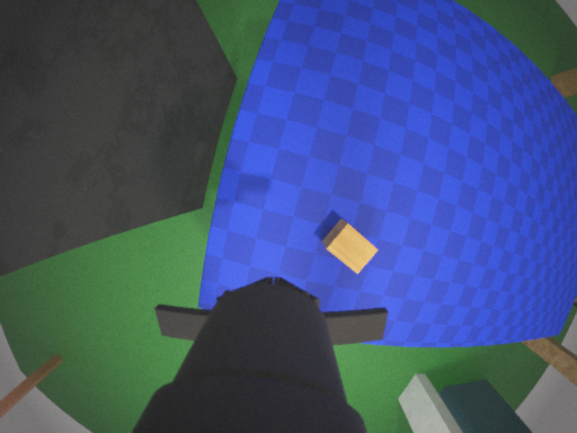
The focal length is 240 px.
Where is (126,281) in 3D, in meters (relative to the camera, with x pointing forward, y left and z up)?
(1.249, 1.056, -0.423)

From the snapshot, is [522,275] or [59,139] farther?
[522,275]

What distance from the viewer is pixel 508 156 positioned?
11.55 inches

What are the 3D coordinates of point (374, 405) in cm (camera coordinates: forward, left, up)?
(137.9, -69.3, -151.7)

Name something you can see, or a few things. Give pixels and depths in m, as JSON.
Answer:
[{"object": "block", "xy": [349, 246], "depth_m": 0.277}]

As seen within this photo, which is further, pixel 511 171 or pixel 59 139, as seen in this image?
pixel 511 171

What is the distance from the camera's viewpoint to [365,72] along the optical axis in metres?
0.28

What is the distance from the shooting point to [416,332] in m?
0.34

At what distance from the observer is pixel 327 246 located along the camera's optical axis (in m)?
0.28

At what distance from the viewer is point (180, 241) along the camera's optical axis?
1.21 metres

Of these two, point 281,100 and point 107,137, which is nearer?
point 281,100

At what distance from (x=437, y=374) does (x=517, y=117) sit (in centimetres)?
197.9

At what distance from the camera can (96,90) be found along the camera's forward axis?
30.5 centimetres

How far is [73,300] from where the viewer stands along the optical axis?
1.29 meters

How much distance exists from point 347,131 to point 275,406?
1.028 feet

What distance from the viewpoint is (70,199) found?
0.32 meters

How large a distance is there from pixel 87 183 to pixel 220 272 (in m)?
0.36

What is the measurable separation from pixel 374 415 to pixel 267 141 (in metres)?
2.23
